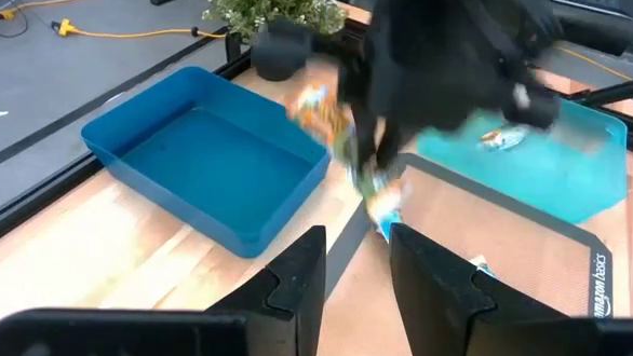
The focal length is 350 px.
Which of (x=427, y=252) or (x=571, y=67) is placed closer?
(x=427, y=252)

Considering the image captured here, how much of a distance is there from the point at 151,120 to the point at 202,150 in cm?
7.9

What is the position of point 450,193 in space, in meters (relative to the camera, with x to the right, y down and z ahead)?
(0.182, 0.021, 0.473)

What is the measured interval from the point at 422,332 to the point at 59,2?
11.132 feet

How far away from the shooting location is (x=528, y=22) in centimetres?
16.6

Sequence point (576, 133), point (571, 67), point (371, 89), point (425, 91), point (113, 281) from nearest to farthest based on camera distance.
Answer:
point (425, 91) < point (371, 89) < point (113, 281) < point (576, 133) < point (571, 67)

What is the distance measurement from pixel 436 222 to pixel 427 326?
0.385 metres

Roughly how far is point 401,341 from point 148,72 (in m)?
2.195

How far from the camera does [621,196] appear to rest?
0.402 meters

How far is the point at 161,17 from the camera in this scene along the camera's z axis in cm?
255.2

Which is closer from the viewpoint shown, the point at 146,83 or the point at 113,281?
the point at 113,281

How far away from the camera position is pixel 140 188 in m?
0.397

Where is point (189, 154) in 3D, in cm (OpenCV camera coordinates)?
(-17.3, -3.2, 47.3)

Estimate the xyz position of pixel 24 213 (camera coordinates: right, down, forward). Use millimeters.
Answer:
(-325, 39, 382)

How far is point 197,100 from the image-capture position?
53.0 cm

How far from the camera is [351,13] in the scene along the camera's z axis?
2.640 feet

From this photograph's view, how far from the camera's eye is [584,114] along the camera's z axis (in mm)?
522

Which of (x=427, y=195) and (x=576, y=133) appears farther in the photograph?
(x=576, y=133)

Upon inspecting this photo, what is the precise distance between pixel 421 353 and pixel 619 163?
1.701ft

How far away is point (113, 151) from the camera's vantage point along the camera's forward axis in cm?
44.2

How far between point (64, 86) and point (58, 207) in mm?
1937

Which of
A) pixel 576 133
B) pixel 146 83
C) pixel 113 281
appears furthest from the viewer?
pixel 146 83

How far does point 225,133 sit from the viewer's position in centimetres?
50.8
